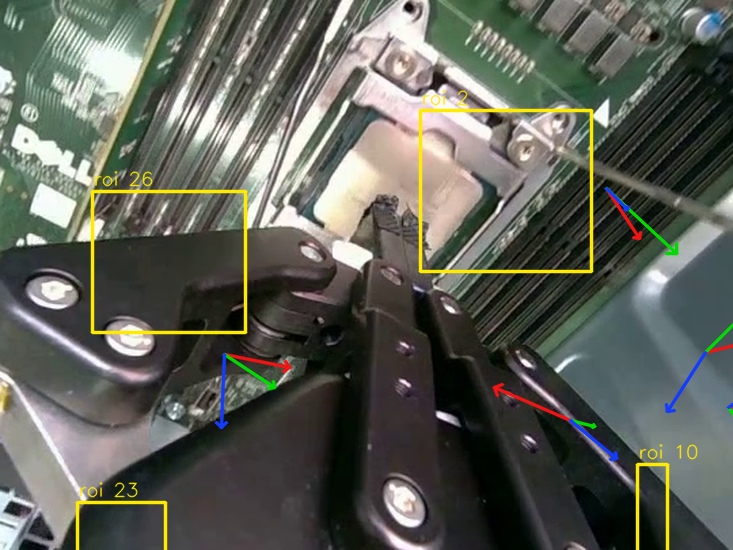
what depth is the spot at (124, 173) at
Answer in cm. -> 16.3 cm
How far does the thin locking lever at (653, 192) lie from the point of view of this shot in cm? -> 12.7 cm
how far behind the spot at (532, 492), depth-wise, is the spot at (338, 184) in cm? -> 9.4 cm
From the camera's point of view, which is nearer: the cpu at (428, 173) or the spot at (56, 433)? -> the spot at (56, 433)
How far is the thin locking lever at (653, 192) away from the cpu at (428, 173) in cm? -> 6.3 cm
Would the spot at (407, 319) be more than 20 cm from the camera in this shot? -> nope
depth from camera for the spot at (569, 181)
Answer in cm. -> 17.7 cm
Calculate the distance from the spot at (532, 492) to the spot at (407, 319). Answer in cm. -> 4.2 cm
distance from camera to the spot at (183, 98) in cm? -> 15.7 cm
